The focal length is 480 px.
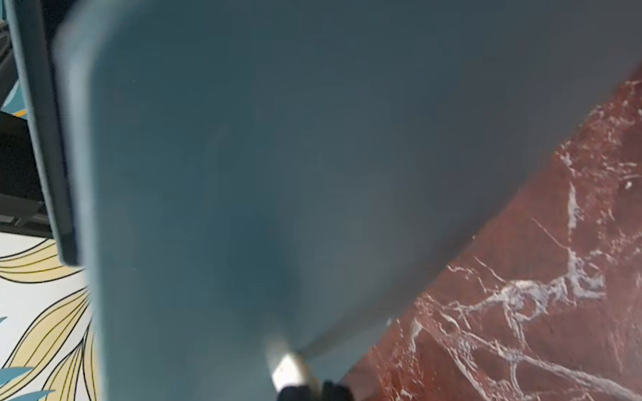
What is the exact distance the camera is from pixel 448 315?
1.150ft

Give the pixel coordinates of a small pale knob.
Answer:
(288, 365)

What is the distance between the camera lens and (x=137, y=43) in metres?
0.040

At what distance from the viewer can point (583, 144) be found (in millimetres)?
236

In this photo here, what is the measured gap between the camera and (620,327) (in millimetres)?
242

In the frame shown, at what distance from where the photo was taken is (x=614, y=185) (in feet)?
0.746

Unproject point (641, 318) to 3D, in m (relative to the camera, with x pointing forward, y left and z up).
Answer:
(0.232, -0.147, -0.049)

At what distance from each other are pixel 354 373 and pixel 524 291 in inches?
9.54

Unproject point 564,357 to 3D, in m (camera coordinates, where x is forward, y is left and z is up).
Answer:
(0.274, -0.131, -0.077)

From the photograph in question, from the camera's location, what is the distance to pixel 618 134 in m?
0.220

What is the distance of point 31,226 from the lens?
28.3 centimetres

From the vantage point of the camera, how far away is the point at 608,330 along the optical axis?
0.814 ft

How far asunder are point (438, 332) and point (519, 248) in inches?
4.12

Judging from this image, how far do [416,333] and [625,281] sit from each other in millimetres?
179
